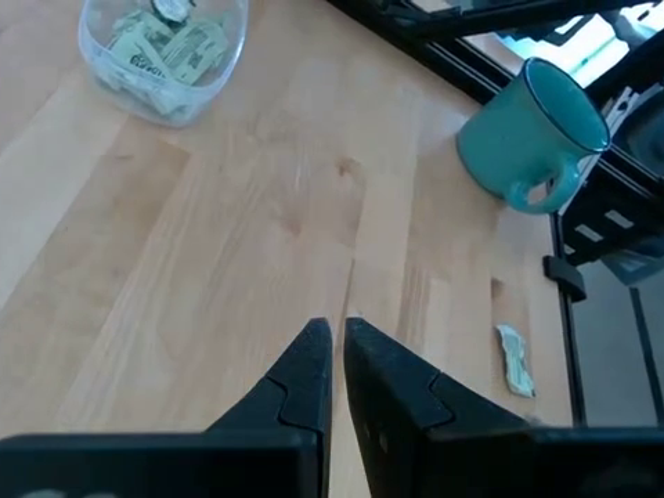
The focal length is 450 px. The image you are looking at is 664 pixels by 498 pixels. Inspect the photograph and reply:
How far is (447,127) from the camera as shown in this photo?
1.623ft

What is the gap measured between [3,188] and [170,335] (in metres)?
0.12

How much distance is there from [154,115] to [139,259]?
4.23 inches

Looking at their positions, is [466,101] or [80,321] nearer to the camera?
[80,321]

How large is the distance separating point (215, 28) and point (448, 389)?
0.32m

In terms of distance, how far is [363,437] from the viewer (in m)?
0.09

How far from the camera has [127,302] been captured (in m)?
0.24

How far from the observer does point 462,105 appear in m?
0.53

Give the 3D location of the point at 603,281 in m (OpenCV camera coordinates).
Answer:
(1.456, 0.177, 2.530)

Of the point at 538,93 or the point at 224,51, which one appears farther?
the point at 538,93

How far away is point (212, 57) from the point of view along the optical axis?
302 millimetres

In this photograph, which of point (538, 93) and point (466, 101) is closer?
point (538, 93)

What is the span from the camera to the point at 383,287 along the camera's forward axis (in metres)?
0.34

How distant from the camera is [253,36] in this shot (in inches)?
15.62

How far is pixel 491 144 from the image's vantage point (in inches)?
17.79

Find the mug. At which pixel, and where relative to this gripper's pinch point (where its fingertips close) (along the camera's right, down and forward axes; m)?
(533,134), offset (0.179, -0.123, 0.309)

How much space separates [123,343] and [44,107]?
158 mm

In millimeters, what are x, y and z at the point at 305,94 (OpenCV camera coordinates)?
(-25, -137, 398)
